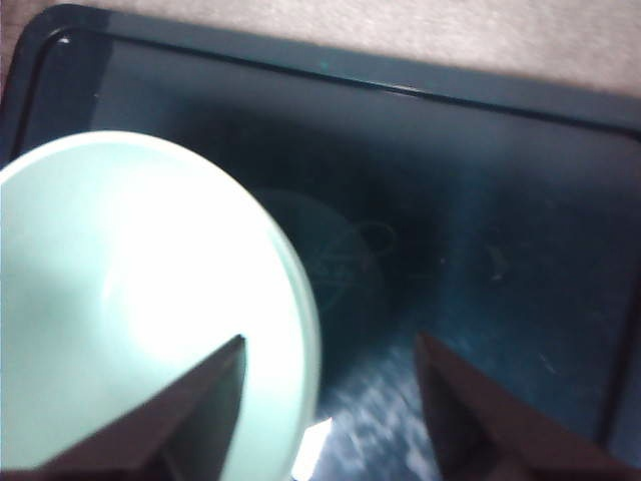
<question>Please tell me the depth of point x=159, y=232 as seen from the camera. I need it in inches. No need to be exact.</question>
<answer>Somewhere near 6 inches.</answer>
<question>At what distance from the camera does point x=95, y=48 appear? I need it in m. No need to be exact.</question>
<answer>About 0.19 metres.</answer>
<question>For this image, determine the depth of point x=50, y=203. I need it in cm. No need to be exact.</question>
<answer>That's 14 centimetres.</answer>
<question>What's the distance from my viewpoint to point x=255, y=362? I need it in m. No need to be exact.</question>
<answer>Around 0.16 metres.</answer>
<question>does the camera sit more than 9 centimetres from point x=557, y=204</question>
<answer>yes</answer>
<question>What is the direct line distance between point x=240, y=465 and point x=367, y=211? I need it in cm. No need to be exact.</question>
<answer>9 centimetres or so.</answer>
